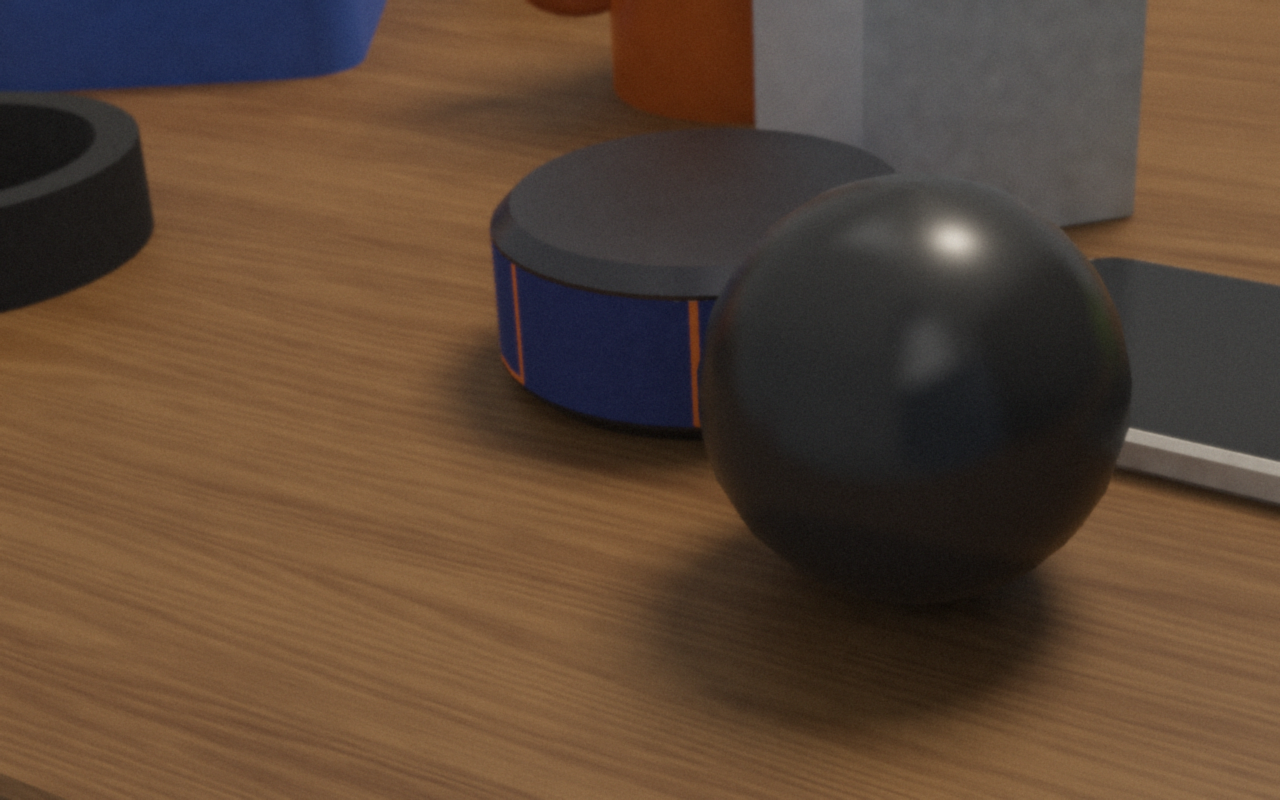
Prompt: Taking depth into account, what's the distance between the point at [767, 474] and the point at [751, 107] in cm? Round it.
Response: 26

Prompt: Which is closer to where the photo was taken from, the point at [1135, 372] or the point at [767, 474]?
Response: point at [767, 474]

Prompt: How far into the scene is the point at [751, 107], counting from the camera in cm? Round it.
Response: 54

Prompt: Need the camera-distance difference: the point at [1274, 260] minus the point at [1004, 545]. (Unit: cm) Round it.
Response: 15

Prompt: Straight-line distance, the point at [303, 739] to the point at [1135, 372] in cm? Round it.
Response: 17

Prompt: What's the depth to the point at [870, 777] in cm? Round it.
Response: 28

